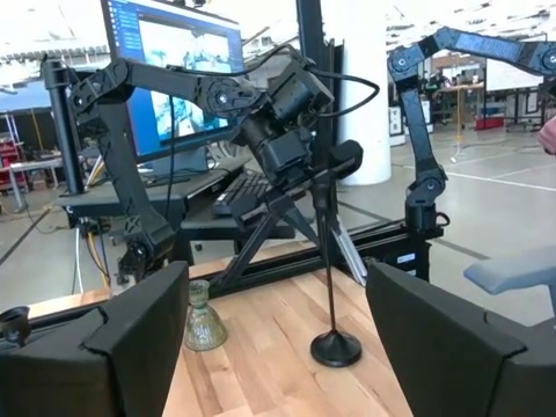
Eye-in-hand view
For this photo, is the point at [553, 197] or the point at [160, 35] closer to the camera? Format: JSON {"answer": "point at [160, 35]"}
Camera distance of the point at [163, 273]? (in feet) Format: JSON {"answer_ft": 0.3}
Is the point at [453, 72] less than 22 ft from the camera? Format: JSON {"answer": true}
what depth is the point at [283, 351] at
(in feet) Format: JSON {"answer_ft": 1.7}
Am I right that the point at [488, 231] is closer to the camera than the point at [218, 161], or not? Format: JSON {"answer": false}
